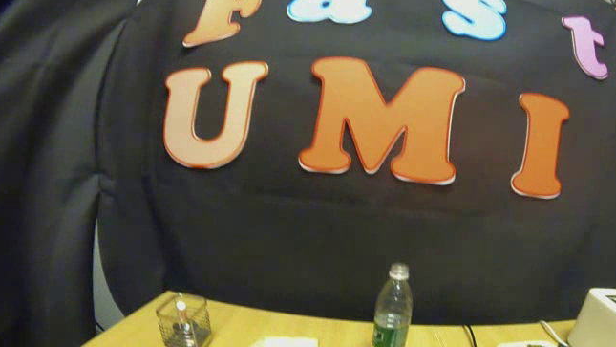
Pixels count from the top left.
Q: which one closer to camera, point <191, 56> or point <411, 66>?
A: point <411, 66>
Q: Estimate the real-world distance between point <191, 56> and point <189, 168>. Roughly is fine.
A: 367 mm
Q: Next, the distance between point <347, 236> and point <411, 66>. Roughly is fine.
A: 503 mm
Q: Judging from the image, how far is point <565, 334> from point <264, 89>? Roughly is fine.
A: 1016 mm
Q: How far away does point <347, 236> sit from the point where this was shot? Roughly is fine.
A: 717 mm
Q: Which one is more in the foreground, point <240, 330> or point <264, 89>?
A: point <240, 330>
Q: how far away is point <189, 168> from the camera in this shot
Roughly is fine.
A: 815 mm
